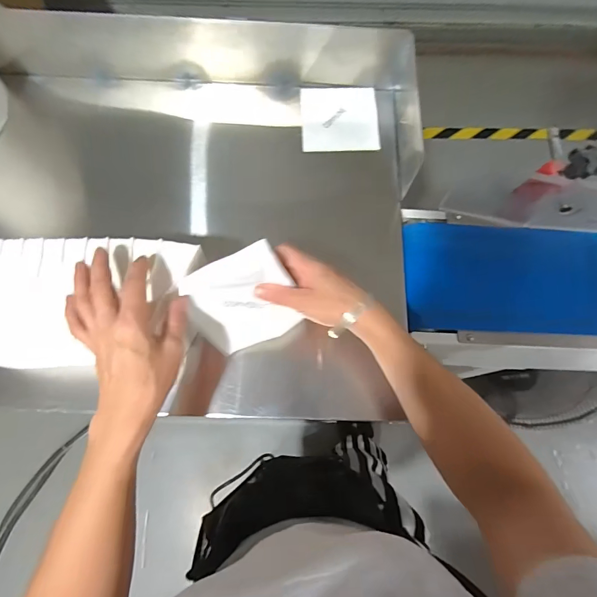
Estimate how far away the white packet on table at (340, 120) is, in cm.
58.7
